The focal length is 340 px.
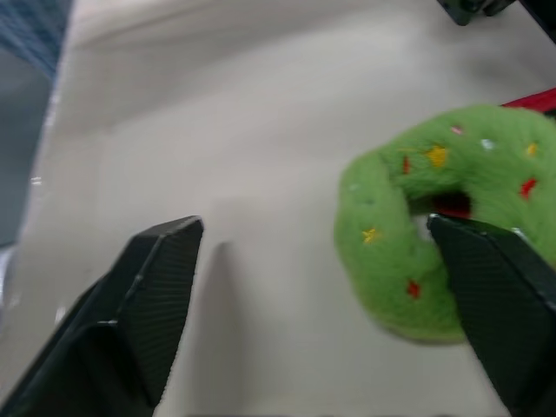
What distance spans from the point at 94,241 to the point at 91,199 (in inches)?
0.75

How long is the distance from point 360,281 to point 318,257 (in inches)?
0.60

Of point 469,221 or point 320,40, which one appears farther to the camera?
point 320,40

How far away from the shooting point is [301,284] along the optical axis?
10.1 cm

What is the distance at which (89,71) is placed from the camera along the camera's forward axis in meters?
0.171

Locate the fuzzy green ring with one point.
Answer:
(383, 251)

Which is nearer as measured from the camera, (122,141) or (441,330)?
(441,330)

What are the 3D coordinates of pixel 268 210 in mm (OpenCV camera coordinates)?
(-4, 1, 115)

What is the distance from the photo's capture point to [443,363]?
0.083m

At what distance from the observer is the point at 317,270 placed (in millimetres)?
102

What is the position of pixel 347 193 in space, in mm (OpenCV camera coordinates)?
(21, -5, 106)

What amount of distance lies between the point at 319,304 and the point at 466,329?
3.8cm

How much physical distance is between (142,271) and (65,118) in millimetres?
128

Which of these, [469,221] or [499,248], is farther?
[469,221]

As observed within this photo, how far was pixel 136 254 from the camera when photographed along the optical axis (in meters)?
0.070

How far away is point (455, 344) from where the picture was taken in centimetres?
8.6

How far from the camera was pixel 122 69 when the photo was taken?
0.168 m

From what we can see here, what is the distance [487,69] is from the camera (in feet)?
0.424
